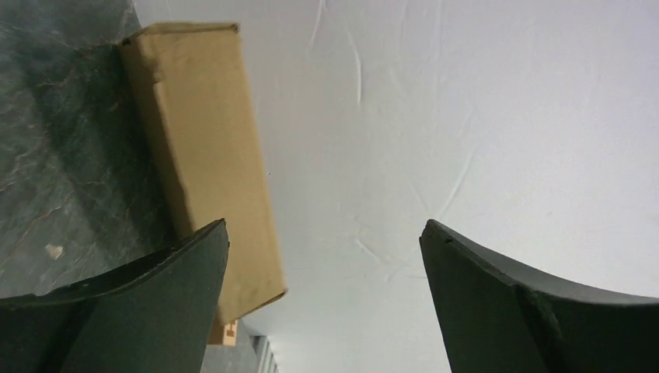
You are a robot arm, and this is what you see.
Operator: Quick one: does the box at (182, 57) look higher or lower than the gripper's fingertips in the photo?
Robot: In the photo, the box at (182, 57) appears higher than the gripper's fingertips.
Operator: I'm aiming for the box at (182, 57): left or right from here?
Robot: Left for the box at (182, 57).
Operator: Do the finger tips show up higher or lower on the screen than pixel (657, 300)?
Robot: In the picture, the finger tips appear higher than pixel (657, 300).
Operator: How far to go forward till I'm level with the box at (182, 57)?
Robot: Estimated 3.9 in.
